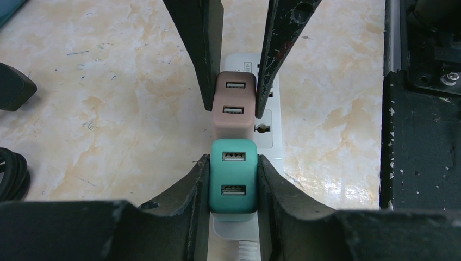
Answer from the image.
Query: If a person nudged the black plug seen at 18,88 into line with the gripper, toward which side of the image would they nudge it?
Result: right
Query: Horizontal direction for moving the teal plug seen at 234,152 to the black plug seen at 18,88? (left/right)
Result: left
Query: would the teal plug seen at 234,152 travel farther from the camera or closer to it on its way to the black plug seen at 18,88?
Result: farther
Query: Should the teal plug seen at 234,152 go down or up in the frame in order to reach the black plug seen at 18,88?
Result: up
